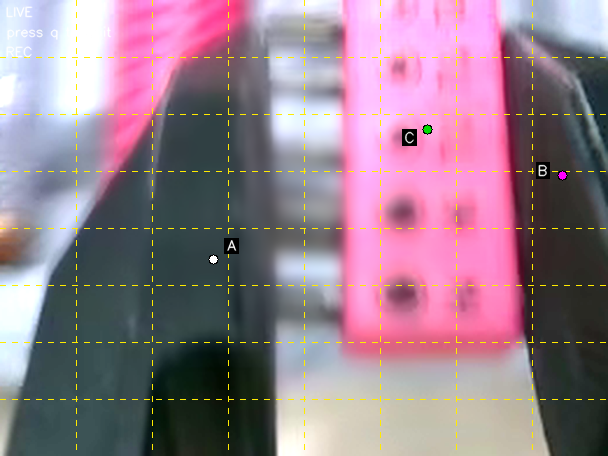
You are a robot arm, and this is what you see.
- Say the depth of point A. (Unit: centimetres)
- Somewhere near 6.3 centimeters.
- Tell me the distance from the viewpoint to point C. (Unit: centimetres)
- 8.3 centimeters or so.
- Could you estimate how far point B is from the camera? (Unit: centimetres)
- Maybe 7.0 centimeters.
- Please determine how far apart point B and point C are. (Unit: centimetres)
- I get 1.7 centimeters.
